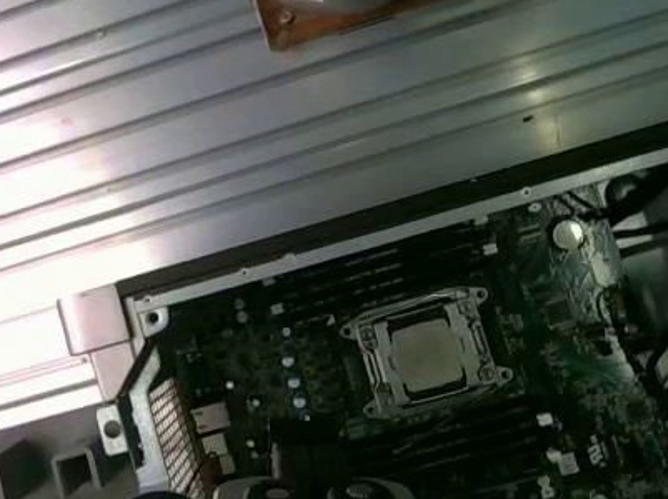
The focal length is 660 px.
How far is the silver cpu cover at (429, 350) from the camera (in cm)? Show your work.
Physical span: about 8.3 cm
Edges: (366, 370), (484, 334)
Span in the image = sqrt((484 - 366)^2 + (370 - 334)^2) = 123 px
Depth = focal length * physical span / span in the image = 660 * 8.3 / 123 = 44.5 cm
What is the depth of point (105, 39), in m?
0.520
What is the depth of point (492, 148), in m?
0.480
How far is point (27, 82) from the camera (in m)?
0.527
